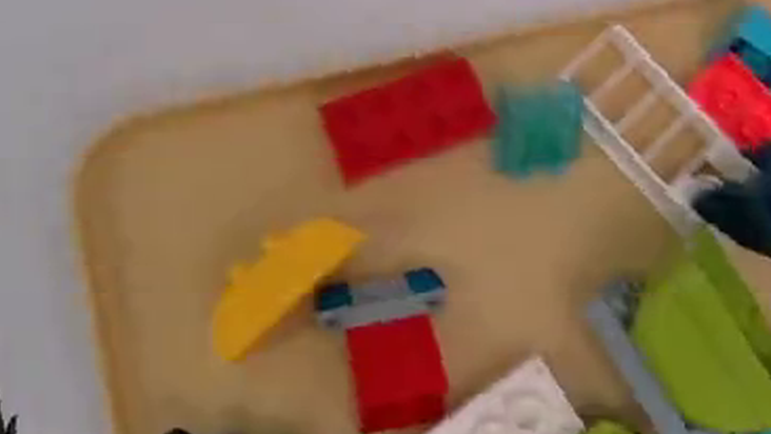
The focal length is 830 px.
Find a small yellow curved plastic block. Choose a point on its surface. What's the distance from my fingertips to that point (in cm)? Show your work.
Where the fingertips would meet: pixel (403, 397), depth: about 9.5 cm
Small yellow curved plastic block: pixel (300, 258), depth: about 29.2 cm
Forward = object depth - fingertip depth = 29.2 - 9.5 = 19.7 cm
Right of the fingertips: about -3.6 cm
Down from the fingertips: about 2.2 cm
Total distance = sqrt(forward^2 + right^2 + down^2) = sqrt(19.7^2 + (-3.6)^2 + 2.2^2) = 20.1 cm
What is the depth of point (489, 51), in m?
0.357
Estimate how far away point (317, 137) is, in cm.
33.7
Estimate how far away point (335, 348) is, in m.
0.313
